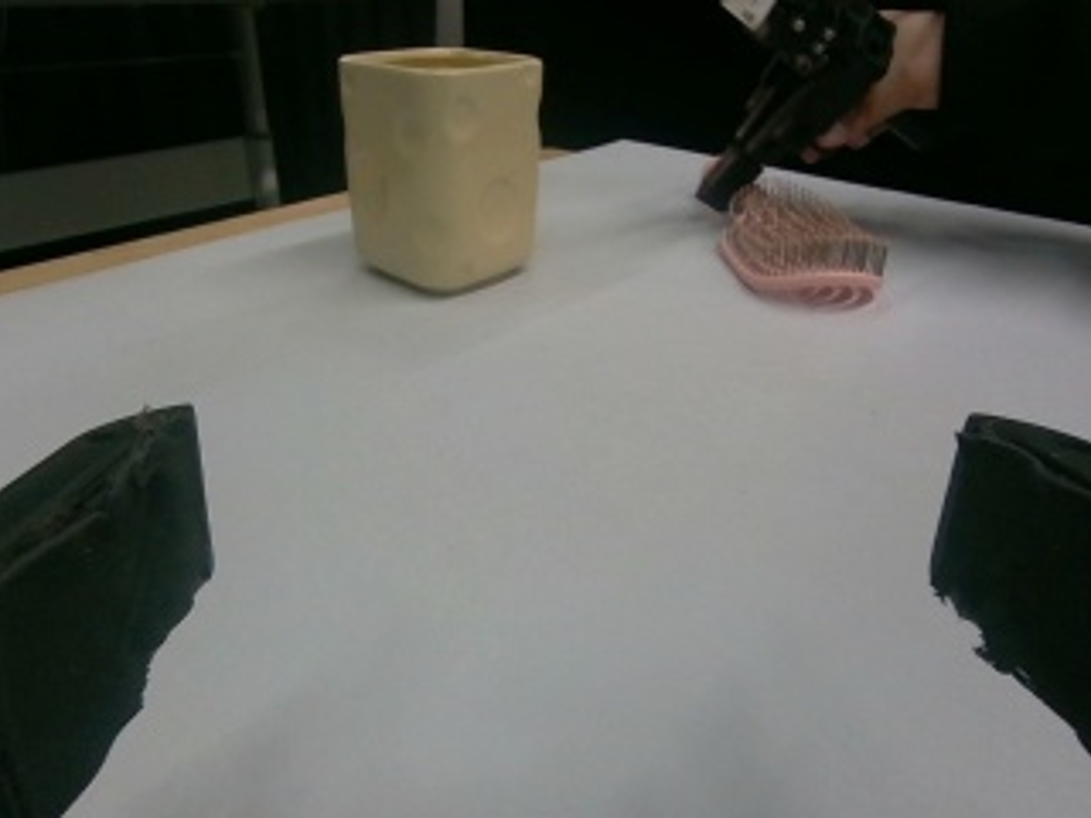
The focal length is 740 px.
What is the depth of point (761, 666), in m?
0.189
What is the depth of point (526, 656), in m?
0.191
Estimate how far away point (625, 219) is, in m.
0.511
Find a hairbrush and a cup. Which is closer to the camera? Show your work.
Hairbrush: pixel (799, 253), depth ≈ 39.8 cm
Cup: pixel (438, 103), depth ≈ 33.4 cm
Depths: 33.4 < 39.8
Closer: cup
